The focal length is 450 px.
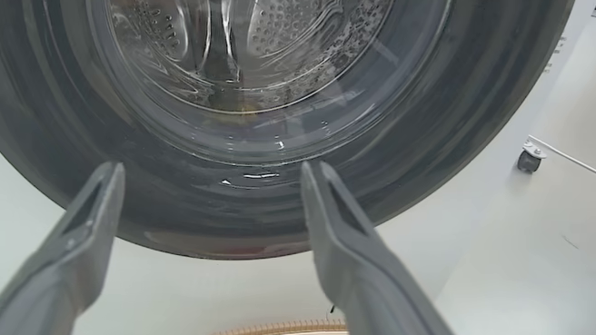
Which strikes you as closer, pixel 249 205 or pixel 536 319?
pixel 249 205

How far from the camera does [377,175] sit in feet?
1.567

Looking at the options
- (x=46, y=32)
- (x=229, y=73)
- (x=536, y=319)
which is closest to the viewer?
(x=46, y=32)

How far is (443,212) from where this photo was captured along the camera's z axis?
0.599 m

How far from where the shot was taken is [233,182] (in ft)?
1.471

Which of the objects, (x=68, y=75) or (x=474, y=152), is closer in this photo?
(x=68, y=75)

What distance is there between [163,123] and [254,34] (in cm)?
12.2

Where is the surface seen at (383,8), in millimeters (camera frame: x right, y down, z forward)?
(77, -147, 428)

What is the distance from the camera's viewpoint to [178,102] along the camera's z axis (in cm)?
41.5

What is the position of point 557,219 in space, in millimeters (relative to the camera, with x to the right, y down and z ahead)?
(578, 117, 1121)

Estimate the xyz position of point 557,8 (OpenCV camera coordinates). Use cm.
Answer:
(21.7, -13.5, 41.5)

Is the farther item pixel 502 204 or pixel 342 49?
pixel 502 204

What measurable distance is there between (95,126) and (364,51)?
26.3 centimetres

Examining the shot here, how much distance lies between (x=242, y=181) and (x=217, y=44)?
137 mm

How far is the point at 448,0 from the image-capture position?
407 mm

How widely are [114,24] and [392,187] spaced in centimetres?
31.4

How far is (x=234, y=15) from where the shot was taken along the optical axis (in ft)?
1.328

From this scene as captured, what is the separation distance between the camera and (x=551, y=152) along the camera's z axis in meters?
1.369

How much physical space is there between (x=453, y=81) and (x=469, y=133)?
58 millimetres

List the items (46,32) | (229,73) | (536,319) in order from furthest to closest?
1. (536,319)
2. (229,73)
3. (46,32)

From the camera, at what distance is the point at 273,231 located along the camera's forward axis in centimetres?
46.7

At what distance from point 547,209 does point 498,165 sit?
67.6 centimetres

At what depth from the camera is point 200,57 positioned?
1.356ft
